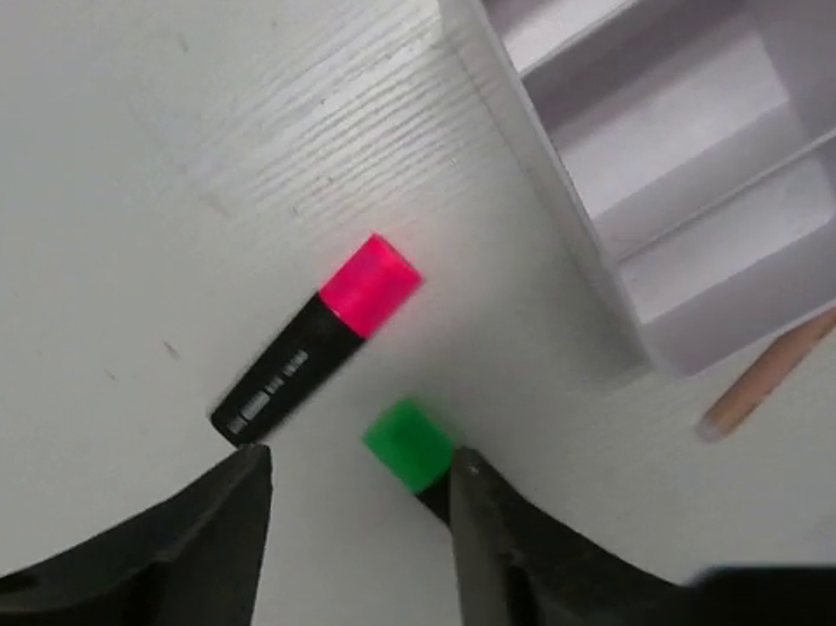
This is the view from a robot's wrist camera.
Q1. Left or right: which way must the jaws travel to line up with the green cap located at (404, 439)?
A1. Right, no doubt.

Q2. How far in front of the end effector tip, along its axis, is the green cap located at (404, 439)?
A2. Around 7.6 centimeters forward.

